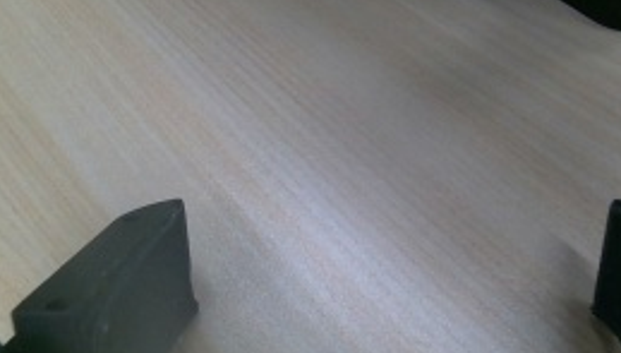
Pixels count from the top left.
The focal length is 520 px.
Question: Depth check: which is nearer the camera, pixel (x=238, y=318) or pixel (x=372, y=42)?
[A] pixel (x=372, y=42)
[B] pixel (x=238, y=318)
Answer: B

Question: For this image, is pixel (x=310, y=176) less than 0.08 meters away from the camera?
[A] Yes
[B] No
Answer: B

Question: For this image, is pixel (x=243, y=61) less than 0.09 meters away from the camera?
[A] Yes
[B] No
Answer: B

Question: is pixel (x=257, y=78) further away than 0.2 meters from cam
[A] Yes
[B] No
Answer: B

Question: Between pixel (x=461, y=140) and pixel (x=176, y=267), which is at greater depth?
[A] pixel (x=461, y=140)
[B] pixel (x=176, y=267)
Answer: A

Question: How far would I have to move to get from pixel (x=238, y=318) to pixel (x=243, y=61) in a straight line?
[A] 0.310 meters
[B] 0.067 meters
[C] 0.144 meters
[D] 0.031 meters
Answer: B

Question: Distance of pixel (x=310, y=176) relative to pixel (x=461, y=140) in m?
Answer: 0.036 meters

